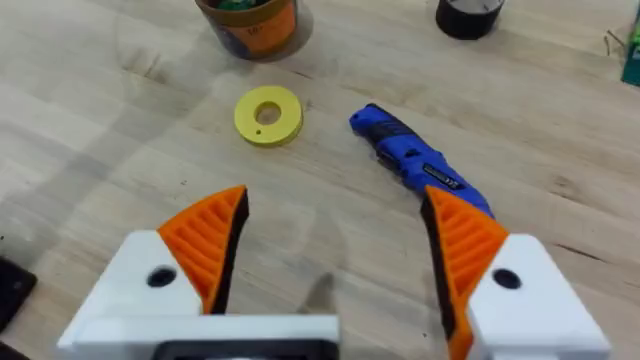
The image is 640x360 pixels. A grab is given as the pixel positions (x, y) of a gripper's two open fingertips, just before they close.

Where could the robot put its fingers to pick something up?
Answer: [[265, 117], [316, 113]]

